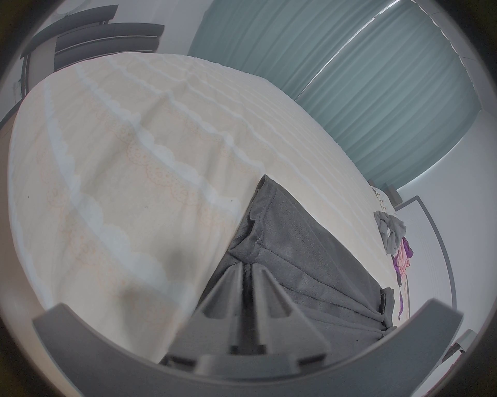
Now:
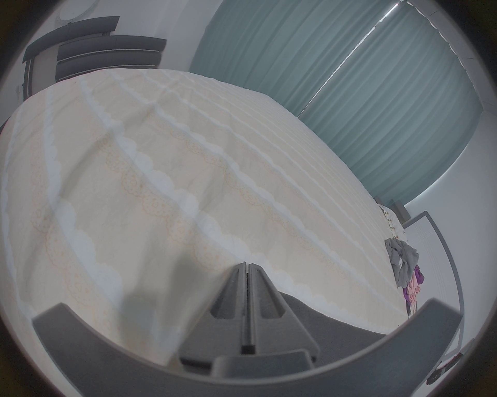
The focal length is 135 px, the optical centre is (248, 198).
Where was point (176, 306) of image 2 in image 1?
[229, 189]
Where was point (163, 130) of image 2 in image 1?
[199, 100]
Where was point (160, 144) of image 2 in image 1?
[201, 108]
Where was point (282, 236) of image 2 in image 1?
[285, 171]
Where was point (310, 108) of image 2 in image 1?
[308, 92]
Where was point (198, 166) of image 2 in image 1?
[229, 123]
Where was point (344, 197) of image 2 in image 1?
[335, 166]
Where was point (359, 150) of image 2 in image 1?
[355, 133]
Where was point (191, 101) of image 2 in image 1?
[209, 82]
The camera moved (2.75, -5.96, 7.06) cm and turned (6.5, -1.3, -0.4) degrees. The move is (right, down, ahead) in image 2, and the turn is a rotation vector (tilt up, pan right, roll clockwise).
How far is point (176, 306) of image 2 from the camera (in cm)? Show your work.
Match in image 1: (229, 189)
Lens distortion: too large to triangulate
Estimated depth ≈ 6.1 cm
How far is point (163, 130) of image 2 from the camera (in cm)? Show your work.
Match in image 1: (199, 100)
Lens distortion: too large to triangulate
Estimated depth ≈ 13.6 cm
